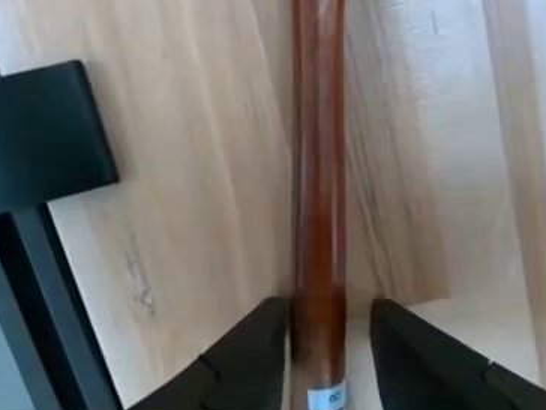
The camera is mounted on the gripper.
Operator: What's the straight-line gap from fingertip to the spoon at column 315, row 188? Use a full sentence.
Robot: The separation between the fingertips and the spoon measures 3.7 cm.
